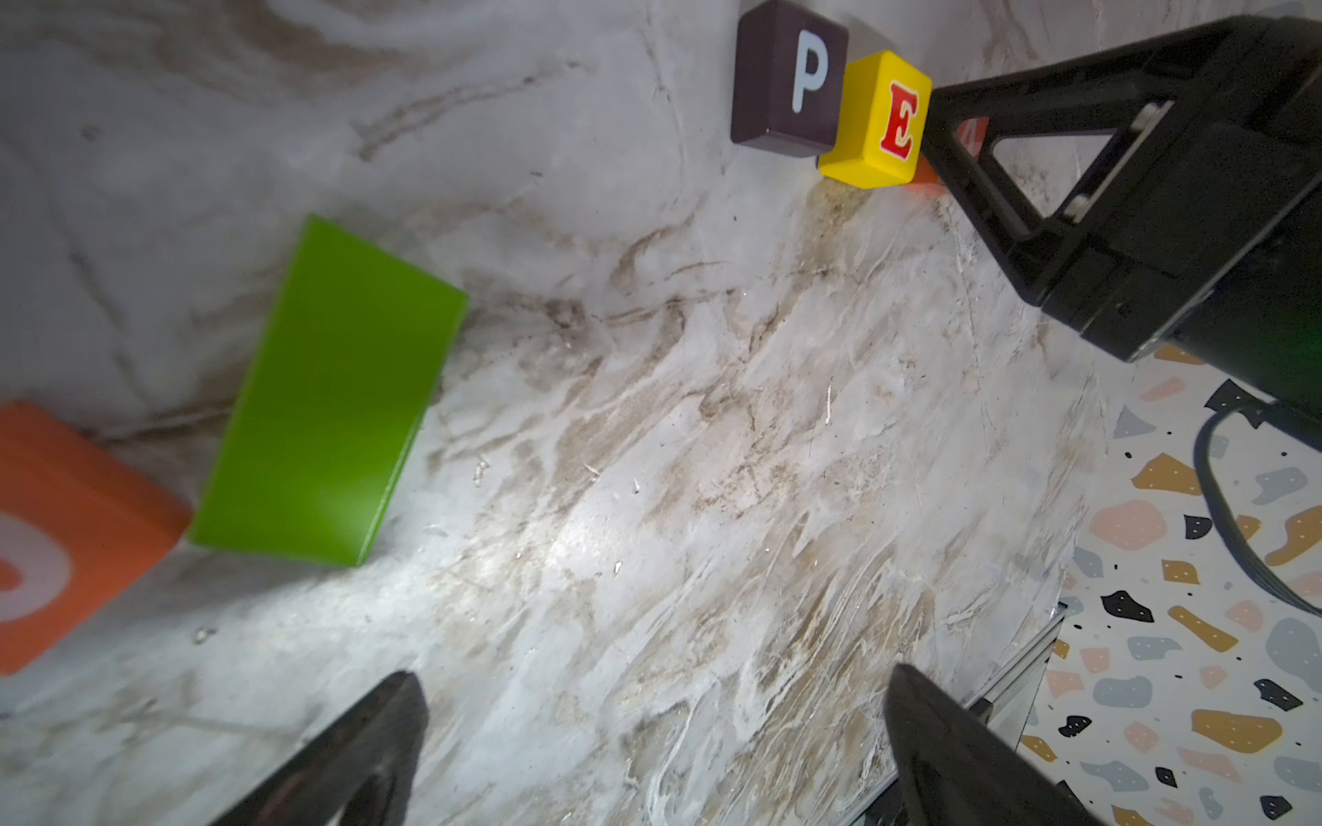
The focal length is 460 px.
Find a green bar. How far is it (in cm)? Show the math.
Position in the image: (335, 400)
Edges: (274, 556), (390, 254)
Apparent size = √((390 - 274)² + (556 - 254)²) = 324 px
True size ≈ 5.9 cm
Distance from the camera = focal length × true size / apparent size = 460 × 5.9 / 324 = 8.4 cm
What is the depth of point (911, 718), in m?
0.08
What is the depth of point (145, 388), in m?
0.09
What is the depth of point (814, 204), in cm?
16.3
